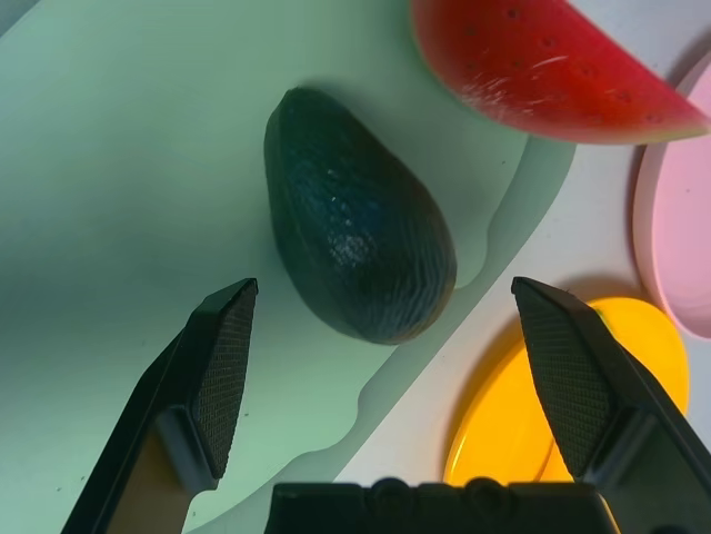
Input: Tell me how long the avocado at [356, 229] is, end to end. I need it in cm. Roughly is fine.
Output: About 9cm, I think.
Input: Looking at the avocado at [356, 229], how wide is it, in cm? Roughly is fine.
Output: I'd say 6cm.
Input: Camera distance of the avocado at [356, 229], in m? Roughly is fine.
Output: It's roughly 0.15m from the lens.
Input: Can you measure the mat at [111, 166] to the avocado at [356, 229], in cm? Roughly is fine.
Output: Looks like 9cm.
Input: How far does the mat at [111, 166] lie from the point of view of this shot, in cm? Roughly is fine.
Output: It's roughly 15cm from the lens.
